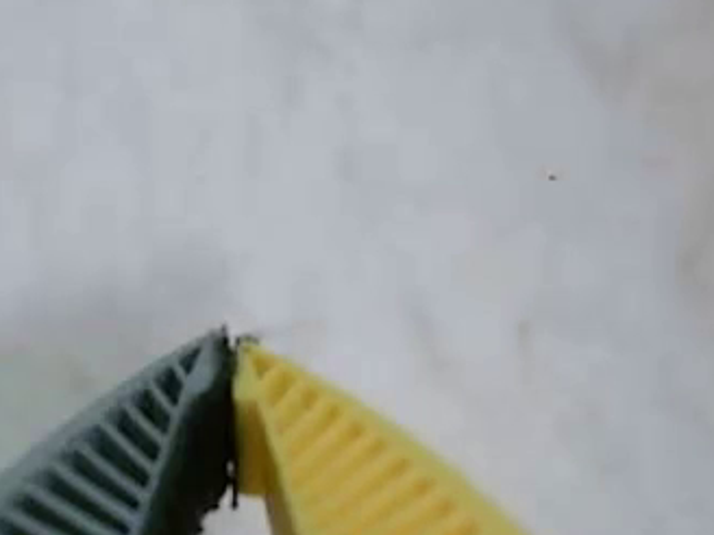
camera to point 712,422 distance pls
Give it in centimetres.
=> 14.6 centimetres.
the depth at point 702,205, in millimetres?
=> 151 millimetres.
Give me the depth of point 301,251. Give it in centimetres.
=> 15.0 centimetres.
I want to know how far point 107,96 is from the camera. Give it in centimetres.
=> 15.3 centimetres.
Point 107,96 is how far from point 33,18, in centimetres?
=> 1.9 centimetres.
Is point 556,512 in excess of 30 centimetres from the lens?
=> Nope.
